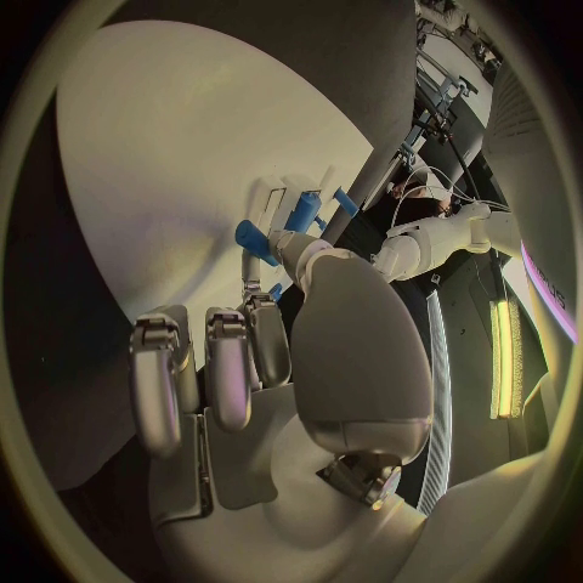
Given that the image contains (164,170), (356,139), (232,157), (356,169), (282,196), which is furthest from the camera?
(356,169)

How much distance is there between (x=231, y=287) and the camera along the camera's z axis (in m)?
0.191

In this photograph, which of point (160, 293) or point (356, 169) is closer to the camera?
point (160, 293)

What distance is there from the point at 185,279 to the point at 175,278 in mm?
11

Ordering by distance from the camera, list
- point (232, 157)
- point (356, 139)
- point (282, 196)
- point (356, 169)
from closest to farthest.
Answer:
point (232, 157) → point (282, 196) → point (356, 139) → point (356, 169)

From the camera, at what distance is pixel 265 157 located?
0.098 m

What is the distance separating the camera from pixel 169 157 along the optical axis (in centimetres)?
5.2

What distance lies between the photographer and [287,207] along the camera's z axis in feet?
0.448

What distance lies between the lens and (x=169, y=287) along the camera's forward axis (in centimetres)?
10.2

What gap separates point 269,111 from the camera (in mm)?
73

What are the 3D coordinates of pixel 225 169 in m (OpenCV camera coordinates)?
(-0.036, -0.056, 0.081)

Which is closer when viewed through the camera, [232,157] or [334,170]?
[232,157]

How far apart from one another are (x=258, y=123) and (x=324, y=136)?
0.275ft

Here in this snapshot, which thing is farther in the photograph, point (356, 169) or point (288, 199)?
point (356, 169)

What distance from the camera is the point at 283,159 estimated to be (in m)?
0.112

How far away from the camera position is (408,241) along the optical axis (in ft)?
1.032

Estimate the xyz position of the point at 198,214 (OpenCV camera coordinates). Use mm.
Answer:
(-54, -37, 87)

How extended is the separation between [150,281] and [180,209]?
0.142 feet

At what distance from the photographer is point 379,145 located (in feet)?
0.894

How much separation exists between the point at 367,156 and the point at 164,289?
1.138ft

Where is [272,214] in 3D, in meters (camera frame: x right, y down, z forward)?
(-0.012, -0.052, 0.132)

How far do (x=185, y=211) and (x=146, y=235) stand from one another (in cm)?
2.4

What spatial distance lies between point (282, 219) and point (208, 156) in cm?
8.7
